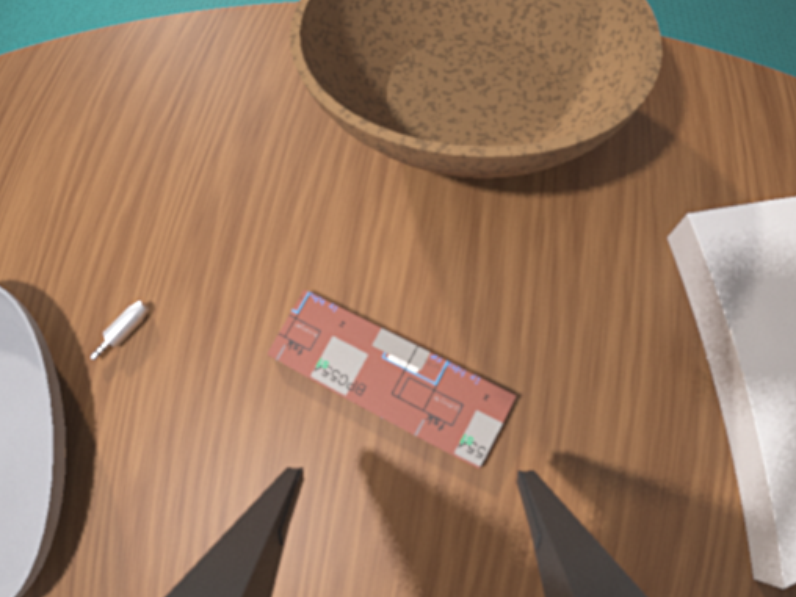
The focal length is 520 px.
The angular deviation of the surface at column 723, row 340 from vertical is 0°.
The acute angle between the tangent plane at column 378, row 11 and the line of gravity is 35°.
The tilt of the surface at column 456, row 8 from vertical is 41°.
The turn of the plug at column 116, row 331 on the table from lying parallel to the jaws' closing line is 42°.
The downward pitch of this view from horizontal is 71°.
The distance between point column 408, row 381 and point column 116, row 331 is 14.3 centimeters.
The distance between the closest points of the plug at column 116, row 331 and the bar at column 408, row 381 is 7.0 centimeters.
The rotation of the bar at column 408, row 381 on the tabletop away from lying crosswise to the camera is 29°.
